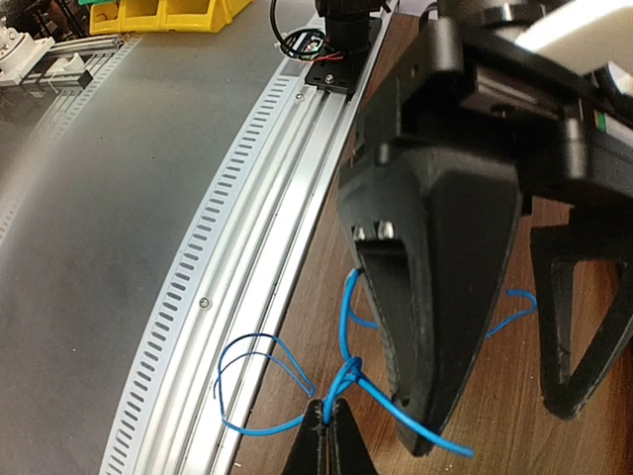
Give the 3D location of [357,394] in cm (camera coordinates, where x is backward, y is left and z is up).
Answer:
(-26.7, -3.1, -13.7)

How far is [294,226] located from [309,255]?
35 mm

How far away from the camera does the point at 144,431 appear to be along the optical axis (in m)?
0.255

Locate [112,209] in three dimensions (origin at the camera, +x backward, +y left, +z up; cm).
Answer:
(-35.6, 25.6, 3.2)

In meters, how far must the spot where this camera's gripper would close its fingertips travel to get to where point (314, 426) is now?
0.019

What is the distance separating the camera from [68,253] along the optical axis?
33.6 centimetres

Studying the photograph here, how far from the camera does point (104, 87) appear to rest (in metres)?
0.464

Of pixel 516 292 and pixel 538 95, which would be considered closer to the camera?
pixel 538 95

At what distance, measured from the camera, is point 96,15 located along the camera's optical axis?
505 millimetres

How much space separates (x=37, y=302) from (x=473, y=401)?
50.3 cm

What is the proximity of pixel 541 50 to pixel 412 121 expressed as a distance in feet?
0.113

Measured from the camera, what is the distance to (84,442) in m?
0.246

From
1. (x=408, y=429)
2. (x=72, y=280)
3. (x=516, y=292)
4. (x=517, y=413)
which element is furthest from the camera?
(x=72, y=280)

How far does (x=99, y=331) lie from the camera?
11.67 inches

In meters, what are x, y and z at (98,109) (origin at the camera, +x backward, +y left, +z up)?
(-0.440, 0.366, 0.207)

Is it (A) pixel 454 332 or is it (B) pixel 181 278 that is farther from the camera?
(B) pixel 181 278

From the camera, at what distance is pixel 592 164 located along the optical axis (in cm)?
5.3

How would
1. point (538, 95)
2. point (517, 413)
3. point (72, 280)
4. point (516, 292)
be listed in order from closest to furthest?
point (538, 95) → point (517, 413) → point (516, 292) → point (72, 280)

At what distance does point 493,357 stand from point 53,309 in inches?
19.00

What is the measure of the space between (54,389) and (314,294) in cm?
32.2

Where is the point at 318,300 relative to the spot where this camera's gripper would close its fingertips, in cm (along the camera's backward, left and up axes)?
(-21.1, 0.4, -0.5)

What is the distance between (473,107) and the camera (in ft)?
0.209

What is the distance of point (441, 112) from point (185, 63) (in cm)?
52.3

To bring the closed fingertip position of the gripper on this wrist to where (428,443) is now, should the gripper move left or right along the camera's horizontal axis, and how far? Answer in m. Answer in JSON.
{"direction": "right", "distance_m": 0.027}

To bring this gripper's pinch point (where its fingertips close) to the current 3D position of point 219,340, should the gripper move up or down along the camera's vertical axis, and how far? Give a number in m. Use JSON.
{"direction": "down", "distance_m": 0.043}

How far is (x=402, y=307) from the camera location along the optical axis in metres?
0.094

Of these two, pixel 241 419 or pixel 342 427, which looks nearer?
pixel 342 427
